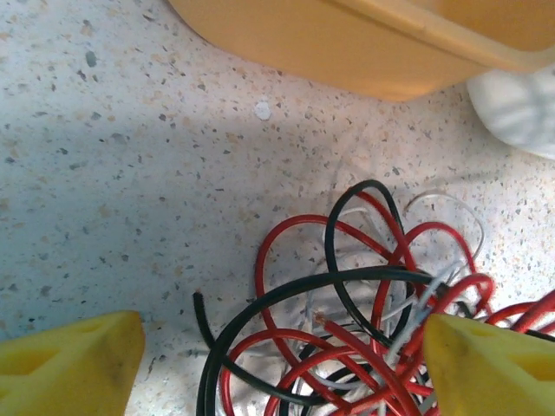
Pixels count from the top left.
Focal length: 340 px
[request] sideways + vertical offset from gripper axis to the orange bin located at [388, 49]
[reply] Move 3cm right and 7cm up.
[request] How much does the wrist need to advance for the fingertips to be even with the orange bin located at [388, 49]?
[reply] Approx. 5cm.
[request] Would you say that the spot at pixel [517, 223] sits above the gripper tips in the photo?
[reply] Yes.
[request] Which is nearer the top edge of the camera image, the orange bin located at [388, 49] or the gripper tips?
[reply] The orange bin located at [388, 49] is nearer the top of the camera image than the gripper tips.
